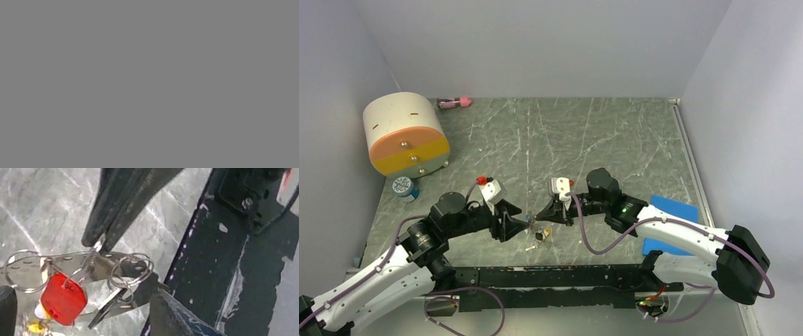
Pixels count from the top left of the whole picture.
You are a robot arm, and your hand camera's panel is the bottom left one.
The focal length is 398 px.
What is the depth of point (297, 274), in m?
0.439
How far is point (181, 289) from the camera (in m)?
0.388
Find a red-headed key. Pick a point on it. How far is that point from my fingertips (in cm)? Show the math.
Where the fingertips would meet: at (81, 294), depth ≈ 14.9 cm
Red-headed key: at (63, 298), depth ≈ 19.1 cm
Forward = object depth − fingertip depth = 19.1 − 14.9 = 4.2 cm
Right of the fingertips ≈ -1.0 cm
Down from the fingertips ≈ 0.7 cm
Straight-line distance = √(forward² + right² + down²) = √(4.2² + (-1.0)² + 0.7²) = 4.4 cm
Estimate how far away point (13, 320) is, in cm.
13.8
